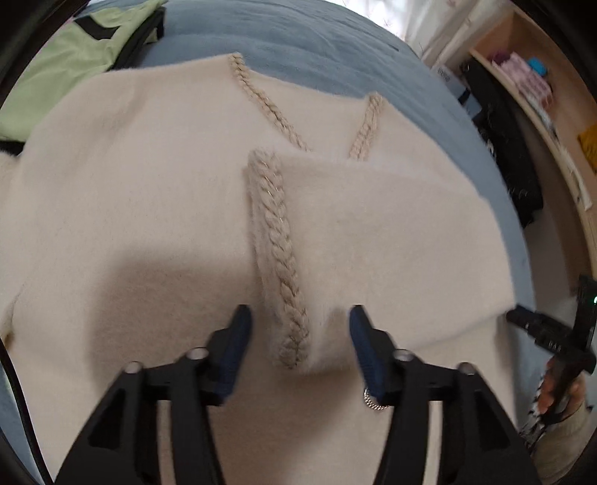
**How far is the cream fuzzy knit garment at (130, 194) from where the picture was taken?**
Approximately 11.5 cm.

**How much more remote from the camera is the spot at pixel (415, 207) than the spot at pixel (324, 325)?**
Approximately 5.6 cm.

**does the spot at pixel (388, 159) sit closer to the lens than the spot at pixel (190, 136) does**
No.

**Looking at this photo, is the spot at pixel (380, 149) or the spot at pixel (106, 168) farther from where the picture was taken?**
The spot at pixel (380, 149).

